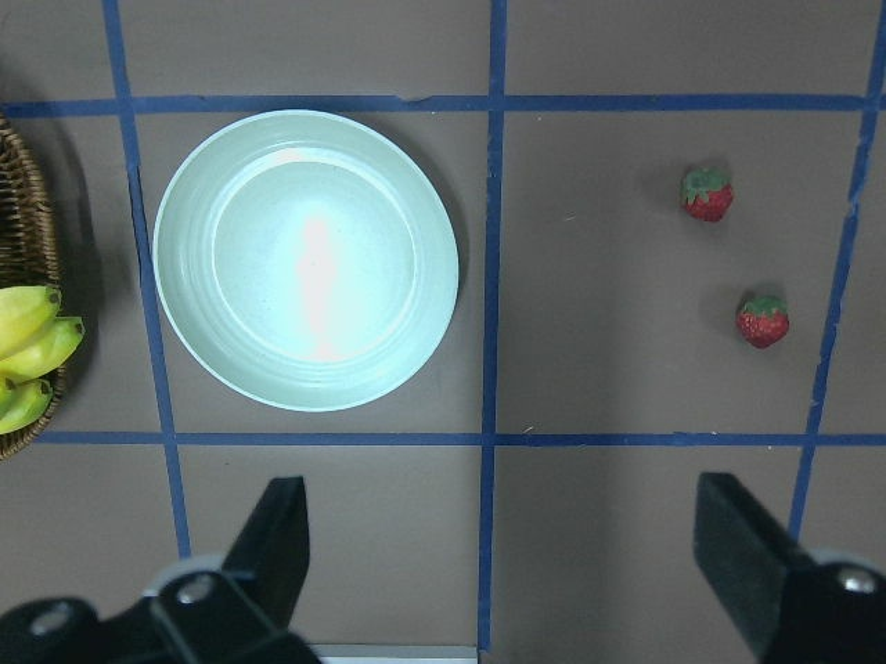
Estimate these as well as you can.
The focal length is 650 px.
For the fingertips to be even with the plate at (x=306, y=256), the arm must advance 28.7 cm.
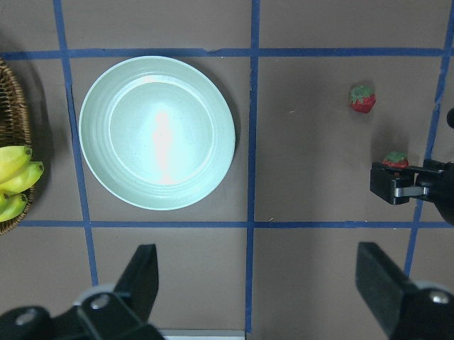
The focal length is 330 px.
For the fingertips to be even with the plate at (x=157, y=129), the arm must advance 28.8 cm.
